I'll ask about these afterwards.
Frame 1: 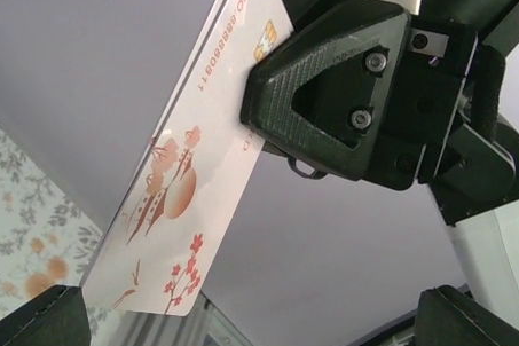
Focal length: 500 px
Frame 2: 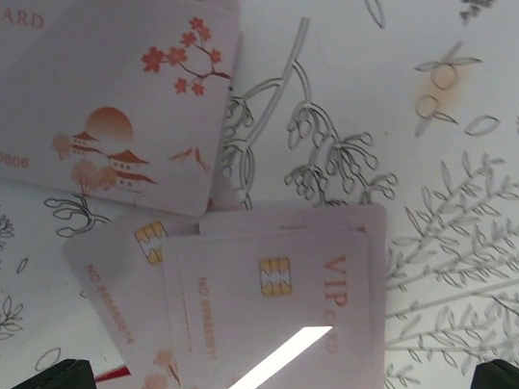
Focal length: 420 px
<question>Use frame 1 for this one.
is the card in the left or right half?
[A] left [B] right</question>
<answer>[A] left</answer>
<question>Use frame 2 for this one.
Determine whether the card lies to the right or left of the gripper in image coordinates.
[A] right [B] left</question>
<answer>[B] left</answer>
